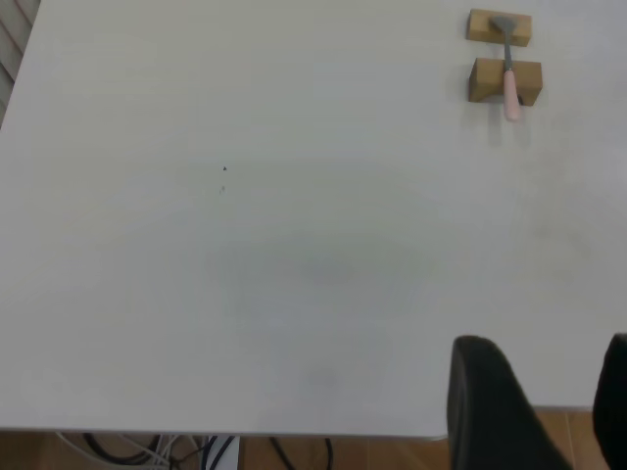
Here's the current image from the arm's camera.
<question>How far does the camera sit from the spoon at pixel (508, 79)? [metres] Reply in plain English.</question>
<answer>Roughly 0.540 m from the viewpoint.</answer>
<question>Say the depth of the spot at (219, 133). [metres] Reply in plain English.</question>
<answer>Roughly 0.566 m from the viewpoint.</answer>
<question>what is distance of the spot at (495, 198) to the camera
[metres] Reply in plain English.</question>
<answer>0.534 m or so.</answer>
